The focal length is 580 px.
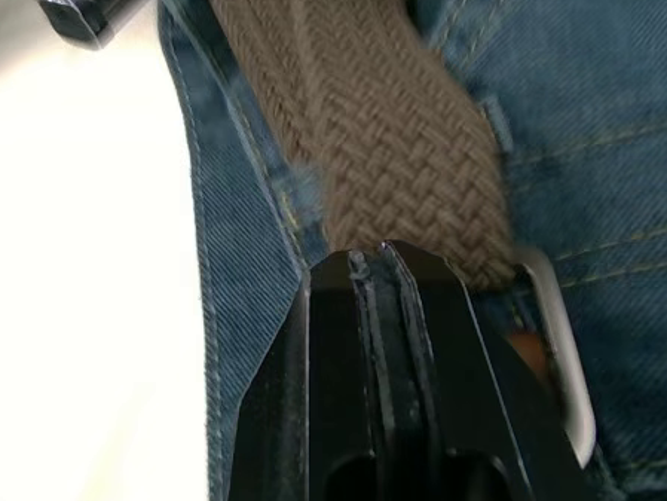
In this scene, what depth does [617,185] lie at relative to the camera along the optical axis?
107 mm

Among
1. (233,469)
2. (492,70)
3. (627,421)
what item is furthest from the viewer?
(492,70)

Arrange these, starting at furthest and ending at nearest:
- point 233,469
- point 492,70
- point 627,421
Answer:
point 492,70
point 627,421
point 233,469

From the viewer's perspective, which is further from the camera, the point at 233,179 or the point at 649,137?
the point at 233,179

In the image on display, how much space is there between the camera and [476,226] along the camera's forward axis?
0.314 ft

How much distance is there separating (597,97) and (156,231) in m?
0.12

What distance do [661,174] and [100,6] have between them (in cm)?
12.3

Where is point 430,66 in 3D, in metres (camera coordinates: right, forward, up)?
(0.021, 0.124, 0.040)

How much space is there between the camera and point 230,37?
0.15 meters

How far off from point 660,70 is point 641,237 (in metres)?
0.04

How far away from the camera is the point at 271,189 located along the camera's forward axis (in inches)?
5.48

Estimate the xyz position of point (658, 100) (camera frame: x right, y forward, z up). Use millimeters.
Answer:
(64, 111, 29)

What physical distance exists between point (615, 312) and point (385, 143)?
49 mm

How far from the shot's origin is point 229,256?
14.6 cm

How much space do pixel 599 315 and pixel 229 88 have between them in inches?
4.32

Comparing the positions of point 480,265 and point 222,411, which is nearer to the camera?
point 480,265

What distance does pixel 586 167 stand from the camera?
11.1 cm

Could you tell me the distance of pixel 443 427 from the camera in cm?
5.7

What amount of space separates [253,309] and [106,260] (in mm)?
69

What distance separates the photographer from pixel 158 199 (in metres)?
0.18

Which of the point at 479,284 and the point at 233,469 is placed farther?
the point at 479,284

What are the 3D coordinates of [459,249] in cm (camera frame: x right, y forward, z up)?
(2.0, 9.3, 0.0)

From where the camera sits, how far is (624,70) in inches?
4.57
